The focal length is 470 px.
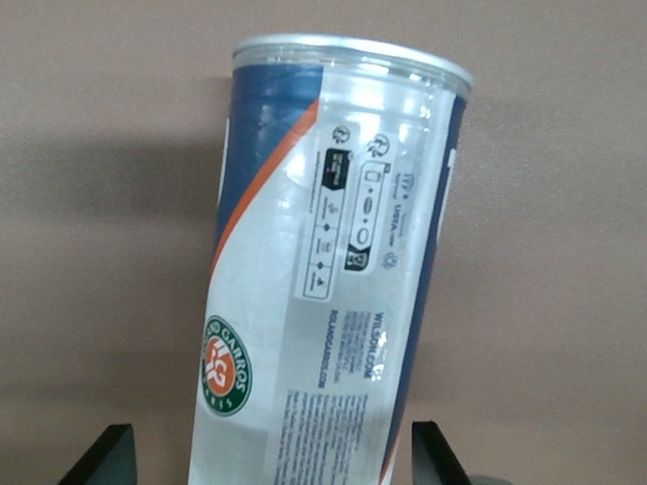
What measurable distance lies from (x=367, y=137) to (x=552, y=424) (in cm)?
17.4

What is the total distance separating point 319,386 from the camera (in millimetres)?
130

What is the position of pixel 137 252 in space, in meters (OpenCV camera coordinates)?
(-0.078, 0.004, 0.195)

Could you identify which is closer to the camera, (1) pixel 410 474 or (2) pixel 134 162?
(2) pixel 134 162

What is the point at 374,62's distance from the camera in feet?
0.383

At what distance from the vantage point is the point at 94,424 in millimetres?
207

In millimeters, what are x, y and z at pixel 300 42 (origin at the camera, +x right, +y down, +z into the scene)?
(-6, -49, 117)

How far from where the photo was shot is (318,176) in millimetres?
121

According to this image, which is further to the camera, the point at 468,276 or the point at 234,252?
the point at 468,276

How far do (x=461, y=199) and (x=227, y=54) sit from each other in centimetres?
11.0

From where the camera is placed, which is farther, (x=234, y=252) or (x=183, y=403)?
(x=183, y=403)

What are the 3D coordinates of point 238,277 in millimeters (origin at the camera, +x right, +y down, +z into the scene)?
(-24, 10, 130)

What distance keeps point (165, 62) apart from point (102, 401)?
14.8 centimetres

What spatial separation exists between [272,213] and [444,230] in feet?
0.325

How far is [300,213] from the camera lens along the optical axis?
0.123 meters

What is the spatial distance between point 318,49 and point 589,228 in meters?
0.148

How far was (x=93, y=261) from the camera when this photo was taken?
0.640ft

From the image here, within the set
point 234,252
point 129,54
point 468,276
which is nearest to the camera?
point 234,252

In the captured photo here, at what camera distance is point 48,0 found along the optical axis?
0.586ft

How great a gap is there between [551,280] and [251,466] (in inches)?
5.78

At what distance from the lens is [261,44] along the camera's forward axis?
122 mm

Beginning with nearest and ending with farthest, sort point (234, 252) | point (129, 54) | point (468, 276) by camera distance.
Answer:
point (234, 252), point (129, 54), point (468, 276)

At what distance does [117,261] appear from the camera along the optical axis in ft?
0.641
